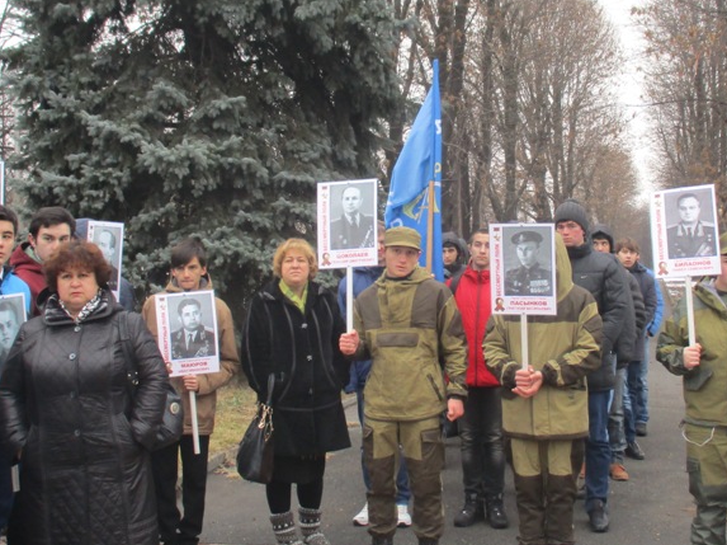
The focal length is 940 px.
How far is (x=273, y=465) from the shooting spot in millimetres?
6101

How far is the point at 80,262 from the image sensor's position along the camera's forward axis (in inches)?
182

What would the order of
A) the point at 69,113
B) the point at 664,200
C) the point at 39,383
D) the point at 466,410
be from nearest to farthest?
1. the point at 39,383
2. the point at 664,200
3. the point at 466,410
4. the point at 69,113

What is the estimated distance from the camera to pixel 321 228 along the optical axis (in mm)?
6171

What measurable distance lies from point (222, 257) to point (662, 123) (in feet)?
123

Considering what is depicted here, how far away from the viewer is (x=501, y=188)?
111ft

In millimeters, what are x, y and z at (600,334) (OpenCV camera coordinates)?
(1477, 385, 5824)

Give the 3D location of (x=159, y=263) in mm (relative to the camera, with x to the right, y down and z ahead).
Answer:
(-2619, -123, 12166)

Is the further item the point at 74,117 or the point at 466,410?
the point at 74,117

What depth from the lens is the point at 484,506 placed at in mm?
7069

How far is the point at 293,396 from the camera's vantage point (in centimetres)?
601

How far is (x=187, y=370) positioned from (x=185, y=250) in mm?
788

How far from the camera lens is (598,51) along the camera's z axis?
35.6 metres

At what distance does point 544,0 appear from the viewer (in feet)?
86.5

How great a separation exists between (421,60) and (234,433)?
637 inches

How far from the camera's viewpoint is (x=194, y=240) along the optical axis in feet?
21.6

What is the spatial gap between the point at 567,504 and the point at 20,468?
3.05 m

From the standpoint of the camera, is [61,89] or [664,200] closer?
[664,200]

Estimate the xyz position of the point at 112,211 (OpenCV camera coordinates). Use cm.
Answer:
(-330, -81, 1244)

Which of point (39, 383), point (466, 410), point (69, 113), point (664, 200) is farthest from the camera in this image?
point (69, 113)

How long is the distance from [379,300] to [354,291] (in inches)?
53.8

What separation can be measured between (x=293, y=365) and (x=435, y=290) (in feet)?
3.36
